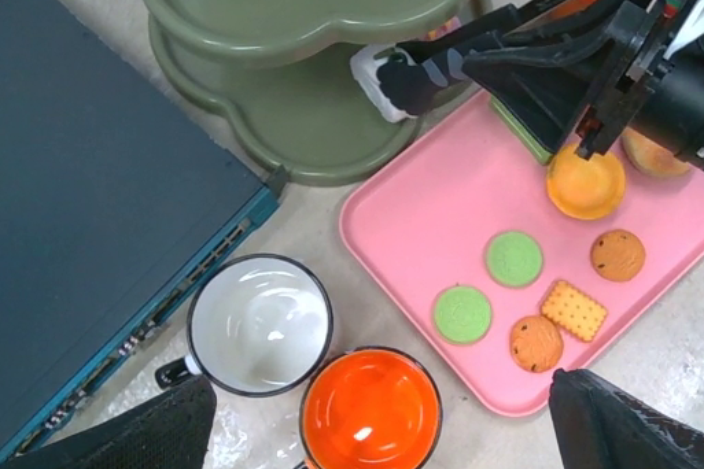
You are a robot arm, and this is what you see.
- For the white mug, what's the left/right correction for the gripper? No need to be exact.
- That's 10 centimeters to the left.
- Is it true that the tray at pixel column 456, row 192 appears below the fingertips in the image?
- No.
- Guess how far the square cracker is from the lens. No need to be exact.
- That's 46 centimeters.
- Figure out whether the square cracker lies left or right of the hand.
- I'd say right.
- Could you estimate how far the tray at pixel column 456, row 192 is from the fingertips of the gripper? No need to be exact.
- Close to 35 centimeters.
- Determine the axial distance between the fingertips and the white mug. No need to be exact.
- Approx. 16 centimeters.
